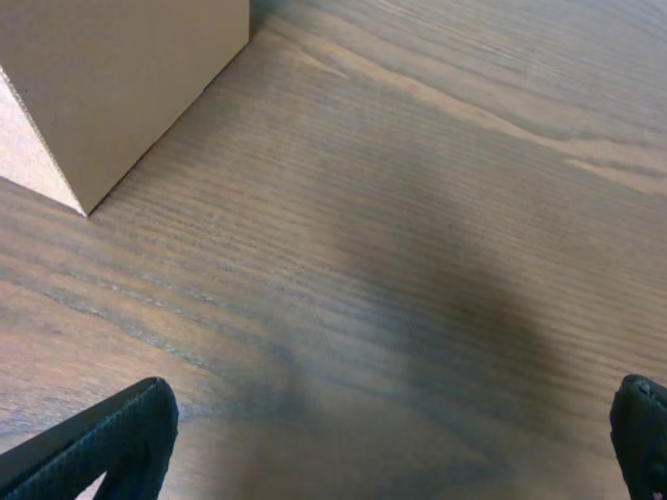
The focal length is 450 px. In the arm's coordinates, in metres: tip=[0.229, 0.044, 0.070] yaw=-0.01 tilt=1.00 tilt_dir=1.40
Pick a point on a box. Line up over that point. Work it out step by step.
Box: pixel (79, 74)
Spot straight below the gripper: (332, 460)
Gap right in the picture ≈ -0.103 m
Gap up in the picture ≈ 0.108 m
Picture right, in the arm's axes = (cos(yaw), sin(yaw)) = (cos(-0.01), sin(-0.01)) = (1.000, -0.010)
Picture up, in the arm's axes = (-sin(yaw), cos(yaw)) = (0.010, 1.000)
Move = gap right × picture right + gap up × picture up = -0.103 × (1.000, -0.010) + 0.108 × (0.010, 1.000) = (-0.102, 0.109) m
Goal = tip + move = (0.229, 0.044) + (-0.102, 0.109) = (0.127, 0.153) m
Distance to move = √((-0.102)² + 0.109²) = 0.149 m
Lined up to begin with (within 0.02 m)? 0.149 ≥ 0.02, so no
